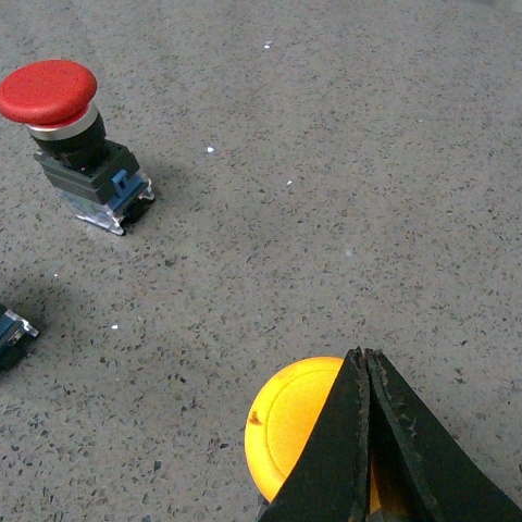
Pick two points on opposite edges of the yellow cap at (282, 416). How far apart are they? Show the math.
True span ≈ 3.1 cm
Opposite edges: (253, 479), (309, 359)
Span in the image = sqrt((309 - 253)^2 + (479 - 359)^2) = 132 px
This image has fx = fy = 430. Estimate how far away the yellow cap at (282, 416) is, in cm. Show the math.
Depth = focal length * true span / span in the image = 430 * 3.1 / 132 = 10.1 cm
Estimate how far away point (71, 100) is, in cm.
16.8
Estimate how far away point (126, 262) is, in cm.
21.6
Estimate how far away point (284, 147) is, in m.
0.26
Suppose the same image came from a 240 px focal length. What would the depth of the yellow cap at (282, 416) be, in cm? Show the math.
Depth = focal length * true span / span in the image = 240 * 3.1 / 132 = 5.6 cm
